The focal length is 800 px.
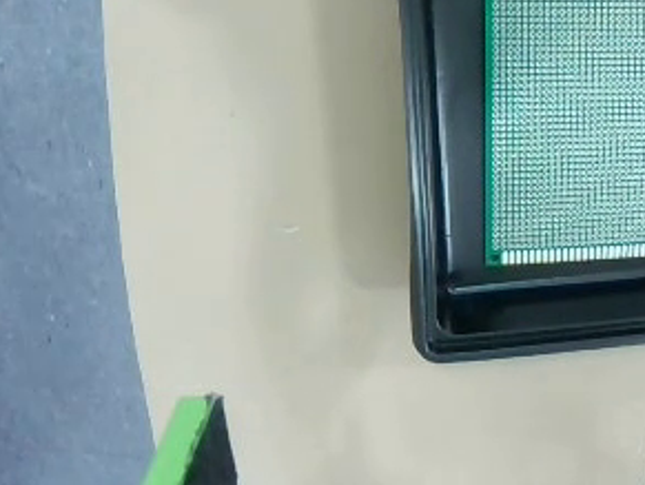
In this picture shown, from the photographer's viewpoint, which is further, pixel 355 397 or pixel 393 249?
pixel 355 397

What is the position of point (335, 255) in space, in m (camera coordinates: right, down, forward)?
(0.005, 0.005, 0.295)

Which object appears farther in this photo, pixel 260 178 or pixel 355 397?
pixel 355 397

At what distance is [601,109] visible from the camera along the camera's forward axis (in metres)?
0.261

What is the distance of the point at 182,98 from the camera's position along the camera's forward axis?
0.273m

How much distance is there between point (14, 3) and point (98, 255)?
1.420ft

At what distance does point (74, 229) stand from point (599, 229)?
113.8 centimetres

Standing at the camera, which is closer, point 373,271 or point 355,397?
point 373,271

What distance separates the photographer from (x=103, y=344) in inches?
54.69

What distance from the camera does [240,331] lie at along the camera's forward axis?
31.2 cm

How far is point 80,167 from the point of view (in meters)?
1.244

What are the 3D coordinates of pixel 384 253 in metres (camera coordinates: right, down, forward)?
(0.023, 0.004, 0.293)

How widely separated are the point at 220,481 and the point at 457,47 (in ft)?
0.555

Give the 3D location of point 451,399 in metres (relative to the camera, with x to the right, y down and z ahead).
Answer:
(0.051, 0.065, 0.319)

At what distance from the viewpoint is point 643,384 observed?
31.1 cm

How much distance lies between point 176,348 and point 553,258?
0.500 feet

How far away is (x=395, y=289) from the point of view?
0.980ft

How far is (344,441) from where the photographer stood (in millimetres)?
333

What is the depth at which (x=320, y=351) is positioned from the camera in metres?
0.313

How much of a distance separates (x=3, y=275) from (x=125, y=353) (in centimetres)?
25.6

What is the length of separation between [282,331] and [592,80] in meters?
0.150
